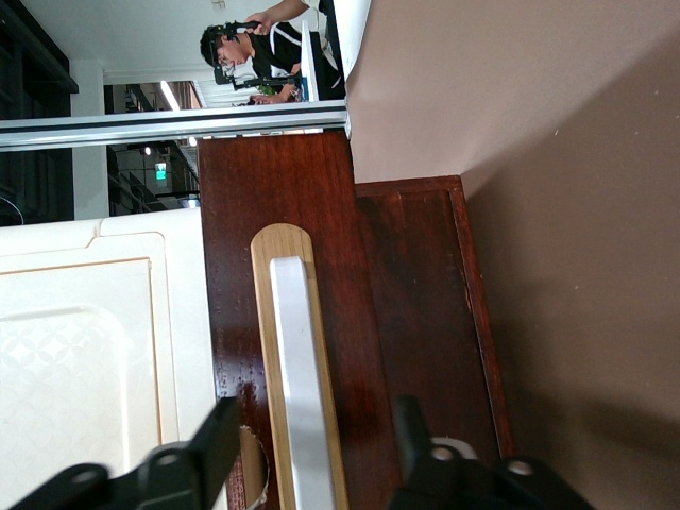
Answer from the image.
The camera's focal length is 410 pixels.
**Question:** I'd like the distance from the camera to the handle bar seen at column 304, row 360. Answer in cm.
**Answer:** Roughly 15.8 centimetres.

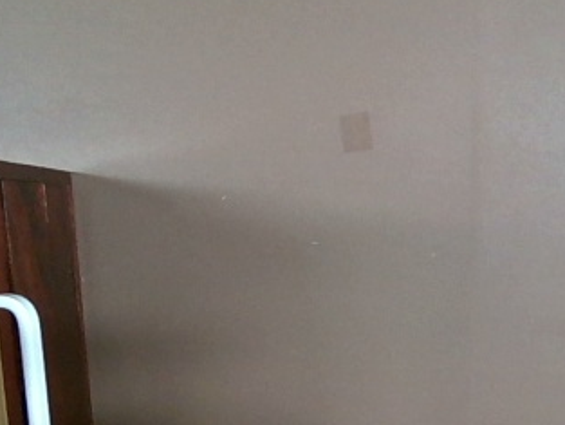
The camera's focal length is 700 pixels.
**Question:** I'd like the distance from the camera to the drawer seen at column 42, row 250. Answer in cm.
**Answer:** Roughly 53.0 centimetres.

